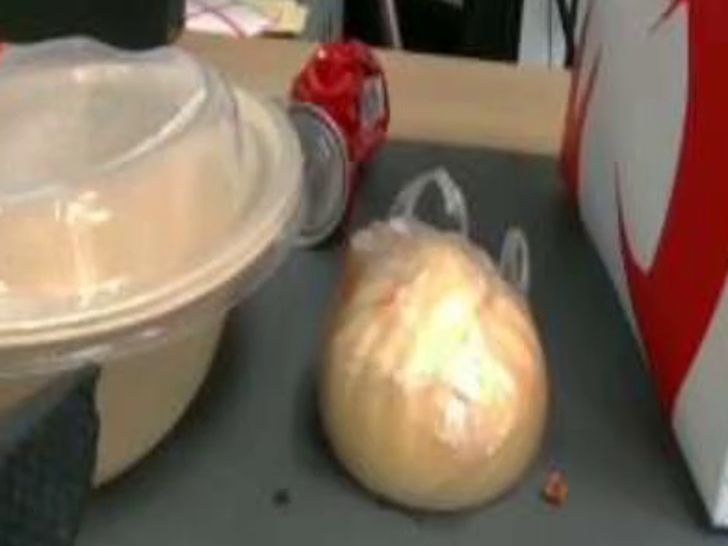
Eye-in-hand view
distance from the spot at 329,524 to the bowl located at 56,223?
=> 4.1 in
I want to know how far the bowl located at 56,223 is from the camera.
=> 10.0 in
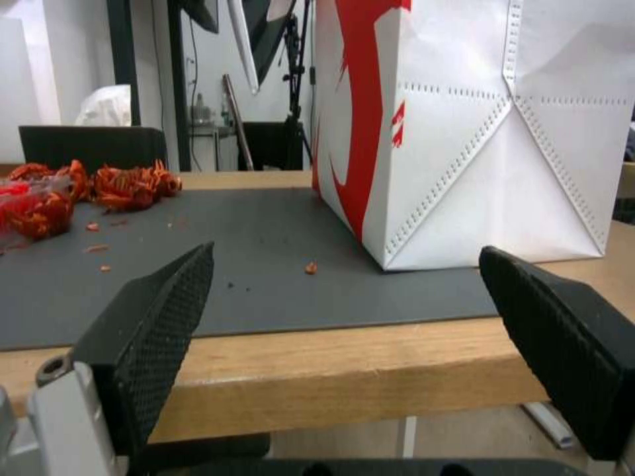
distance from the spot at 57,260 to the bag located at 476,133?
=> 12.7 in
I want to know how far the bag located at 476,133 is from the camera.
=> 8.6 in
